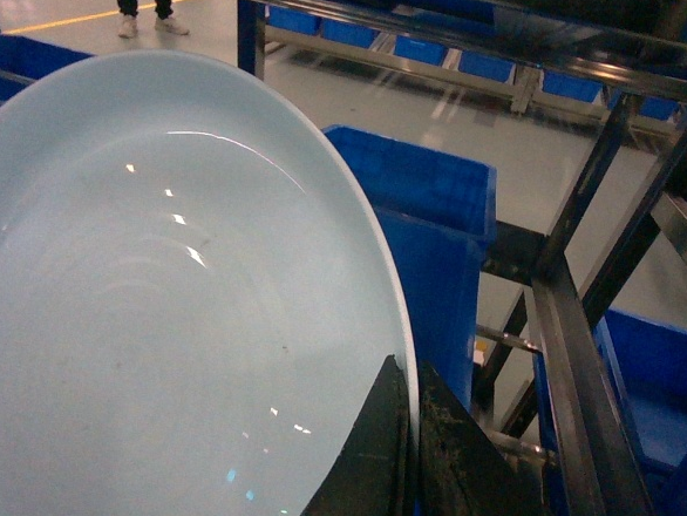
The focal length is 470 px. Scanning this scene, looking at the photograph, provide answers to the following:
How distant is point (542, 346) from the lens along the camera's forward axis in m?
0.72

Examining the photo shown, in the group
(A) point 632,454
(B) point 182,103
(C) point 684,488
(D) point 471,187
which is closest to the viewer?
(B) point 182,103

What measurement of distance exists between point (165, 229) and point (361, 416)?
0.09 meters

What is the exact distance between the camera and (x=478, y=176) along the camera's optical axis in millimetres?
903

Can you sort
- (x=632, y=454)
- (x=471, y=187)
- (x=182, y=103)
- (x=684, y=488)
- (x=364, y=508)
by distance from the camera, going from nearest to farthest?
(x=364, y=508) → (x=182, y=103) → (x=632, y=454) → (x=684, y=488) → (x=471, y=187)

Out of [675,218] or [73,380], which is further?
[675,218]

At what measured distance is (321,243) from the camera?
0.380 ft

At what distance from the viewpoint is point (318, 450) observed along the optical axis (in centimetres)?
10.9

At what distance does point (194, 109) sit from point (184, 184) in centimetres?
2.1

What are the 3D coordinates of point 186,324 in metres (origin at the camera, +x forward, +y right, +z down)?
(0.131, -0.043, 0.018)

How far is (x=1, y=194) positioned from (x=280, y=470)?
117 millimetres

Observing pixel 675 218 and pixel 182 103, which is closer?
pixel 182 103

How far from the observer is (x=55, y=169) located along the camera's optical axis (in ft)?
0.48

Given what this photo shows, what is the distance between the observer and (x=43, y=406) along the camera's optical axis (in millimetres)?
139

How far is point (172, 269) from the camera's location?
136mm

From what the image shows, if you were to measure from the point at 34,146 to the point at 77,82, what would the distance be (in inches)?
1.03

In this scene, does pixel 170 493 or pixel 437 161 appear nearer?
pixel 170 493

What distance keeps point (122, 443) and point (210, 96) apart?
9.8 cm

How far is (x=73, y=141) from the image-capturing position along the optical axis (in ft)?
0.47

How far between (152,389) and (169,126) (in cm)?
7.5

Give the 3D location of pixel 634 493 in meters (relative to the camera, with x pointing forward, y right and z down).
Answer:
(0.415, 0.267, 0.216)

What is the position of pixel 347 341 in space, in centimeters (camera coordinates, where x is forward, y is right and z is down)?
(11.0, 0.1, 2.0)

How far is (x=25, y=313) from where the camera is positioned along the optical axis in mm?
146
